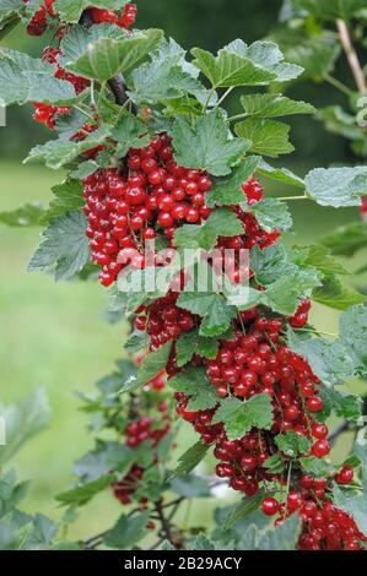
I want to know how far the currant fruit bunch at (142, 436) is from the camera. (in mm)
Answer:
That's 1031 millimeters.
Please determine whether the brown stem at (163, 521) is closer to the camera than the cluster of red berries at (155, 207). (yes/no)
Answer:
no
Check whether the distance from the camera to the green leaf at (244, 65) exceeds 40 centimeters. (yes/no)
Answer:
yes
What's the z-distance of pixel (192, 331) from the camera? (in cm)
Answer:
The depth is 70.1 centimeters.
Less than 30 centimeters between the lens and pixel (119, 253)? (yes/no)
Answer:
no
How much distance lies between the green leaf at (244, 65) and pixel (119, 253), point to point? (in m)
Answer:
Somewhere around 0.118 meters.
